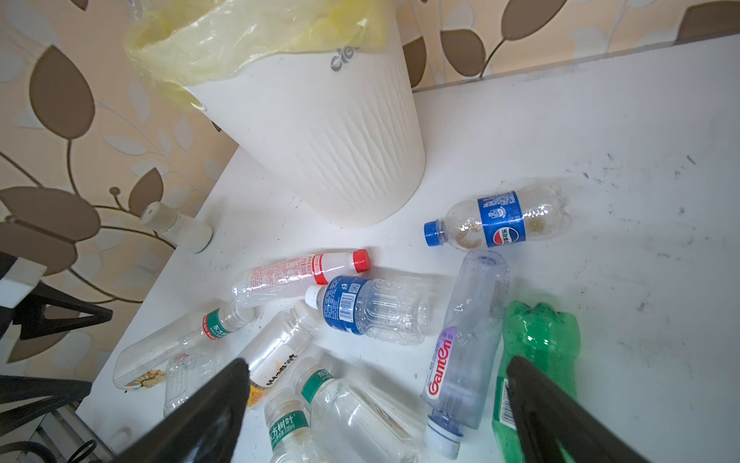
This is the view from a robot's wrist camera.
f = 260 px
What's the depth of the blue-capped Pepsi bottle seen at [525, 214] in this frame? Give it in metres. about 0.280 m
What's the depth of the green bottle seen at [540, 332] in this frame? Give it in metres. about 0.224 m
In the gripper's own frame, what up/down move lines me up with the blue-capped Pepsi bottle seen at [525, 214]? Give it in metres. down: 0.029 m
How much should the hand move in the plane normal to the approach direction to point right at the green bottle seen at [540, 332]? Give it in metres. right: 0.142 m and down: 0.091 m
